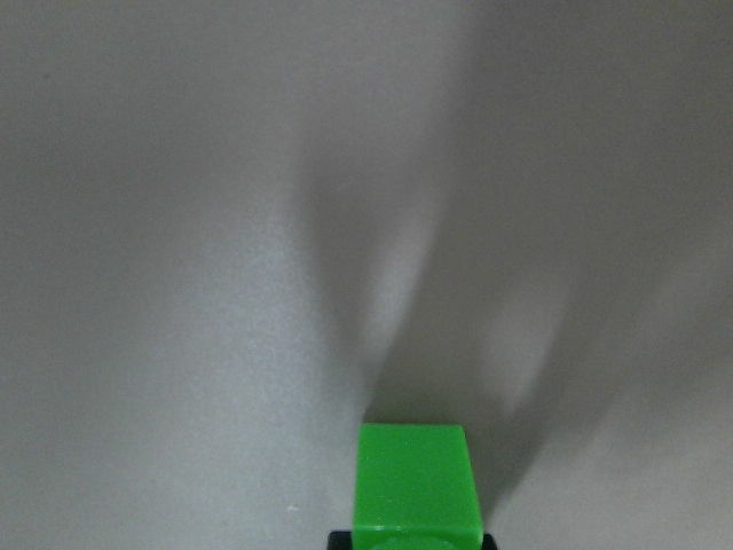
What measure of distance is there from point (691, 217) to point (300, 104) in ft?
0.355

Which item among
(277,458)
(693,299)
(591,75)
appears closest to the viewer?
(591,75)

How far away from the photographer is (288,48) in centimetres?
13.5

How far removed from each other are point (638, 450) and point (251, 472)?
0.436 ft

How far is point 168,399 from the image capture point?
7.23 inches

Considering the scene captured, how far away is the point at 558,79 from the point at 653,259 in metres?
0.057

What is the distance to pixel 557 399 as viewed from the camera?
0.550 ft

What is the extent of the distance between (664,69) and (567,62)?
0.023m

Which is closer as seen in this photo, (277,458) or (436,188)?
(436,188)

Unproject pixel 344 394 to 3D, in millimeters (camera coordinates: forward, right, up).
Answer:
(175, -8, -40)

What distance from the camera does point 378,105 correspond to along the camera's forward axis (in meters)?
0.138

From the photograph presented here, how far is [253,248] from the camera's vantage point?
0.158 metres

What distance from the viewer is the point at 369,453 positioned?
161 mm

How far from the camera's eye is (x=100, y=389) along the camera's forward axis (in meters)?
0.185

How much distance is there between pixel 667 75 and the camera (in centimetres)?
12.8

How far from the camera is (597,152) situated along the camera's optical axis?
0.137m

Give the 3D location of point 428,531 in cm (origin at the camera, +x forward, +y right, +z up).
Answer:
(13.6, 1.6, -6.6)

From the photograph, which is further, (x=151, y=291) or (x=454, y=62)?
(x=151, y=291)

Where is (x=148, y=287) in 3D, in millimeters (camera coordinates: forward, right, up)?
(167, -69, -4)

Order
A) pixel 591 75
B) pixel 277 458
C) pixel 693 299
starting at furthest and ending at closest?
1. pixel 277 458
2. pixel 693 299
3. pixel 591 75

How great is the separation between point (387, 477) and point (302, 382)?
0.042 m

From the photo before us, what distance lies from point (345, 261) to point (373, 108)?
0.145ft

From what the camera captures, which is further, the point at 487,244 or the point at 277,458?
the point at 277,458
